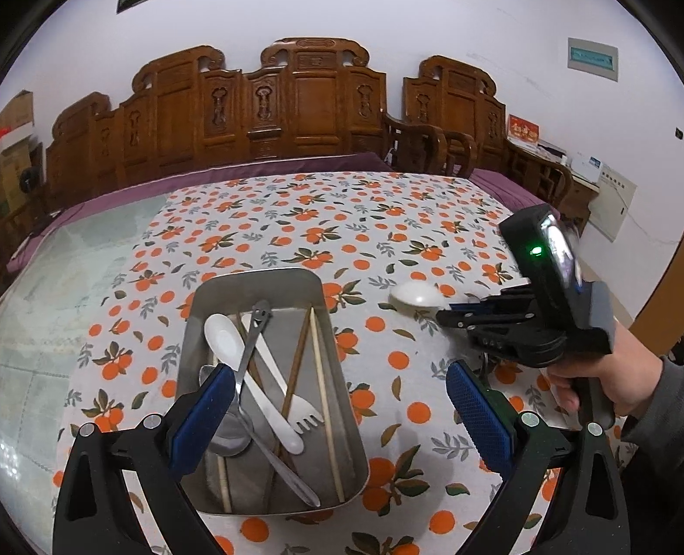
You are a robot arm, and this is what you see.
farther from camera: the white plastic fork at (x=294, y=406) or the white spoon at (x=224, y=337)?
white spoon
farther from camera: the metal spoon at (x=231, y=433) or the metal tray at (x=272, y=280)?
metal tray
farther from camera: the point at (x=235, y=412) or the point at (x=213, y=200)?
point at (x=213, y=200)
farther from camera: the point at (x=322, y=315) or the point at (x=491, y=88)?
point at (x=491, y=88)
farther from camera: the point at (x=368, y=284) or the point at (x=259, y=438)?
point at (x=368, y=284)
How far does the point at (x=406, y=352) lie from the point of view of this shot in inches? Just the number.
9.9
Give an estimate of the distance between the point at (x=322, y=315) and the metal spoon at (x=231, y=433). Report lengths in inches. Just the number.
5.3
